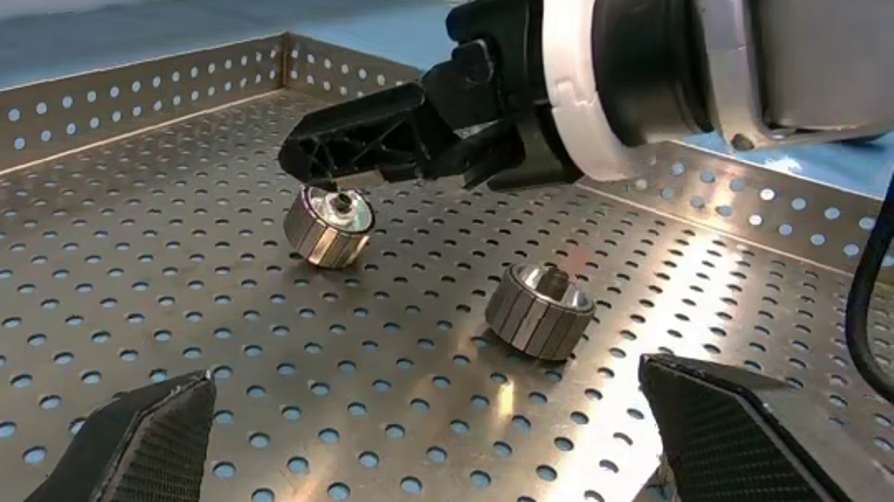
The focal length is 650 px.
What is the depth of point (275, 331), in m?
0.265
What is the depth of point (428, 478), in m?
0.210
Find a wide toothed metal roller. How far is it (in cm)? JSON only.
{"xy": [326, 225], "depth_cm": 28.4}
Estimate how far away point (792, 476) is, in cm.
6.9
